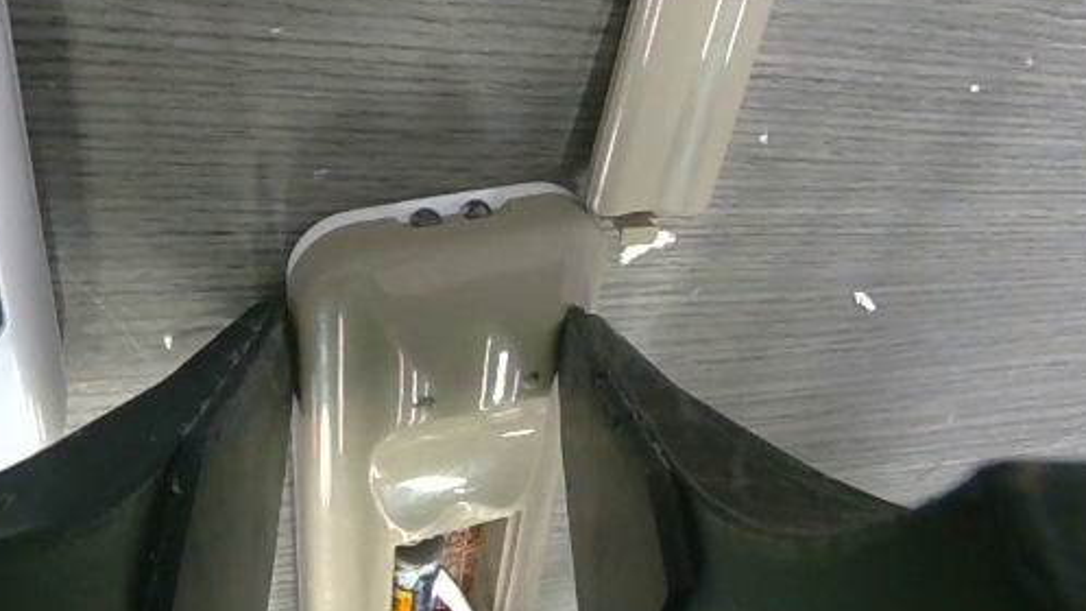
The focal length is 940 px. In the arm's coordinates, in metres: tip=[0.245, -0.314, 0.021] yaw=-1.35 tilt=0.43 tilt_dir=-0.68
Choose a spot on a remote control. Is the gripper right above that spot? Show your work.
Remote control: at (445, 262)
Going straight down, the gripper lands at: (416, 332)
Offset right in the image ≈ 0.001 m
Offset up in the image ≈ 0.020 m
Image right, in the arm's axes = (cos(yaw), sin(yaw)) = (cos(-1.35), sin(-1.35)) = (0.219, -0.976)
Image up, in the arm's axes = (-sin(yaw), cos(yaw)) = (0.976, 0.219)
Move = offset right · image right + offset up · image up = 0.001 · (0.219, -0.976) + 0.020 · (0.976, 0.219) = (0.020, 0.003) m
Goal = tip + move = (0.245, -0.314) + (0.020, 0.003) = (0.265, -0.311) m
Distance to move = √(0.020² + 0.003²) = 0.02022 m
Lined up (within 0.02 m)? 0.02022 ≥ 0.02, so no
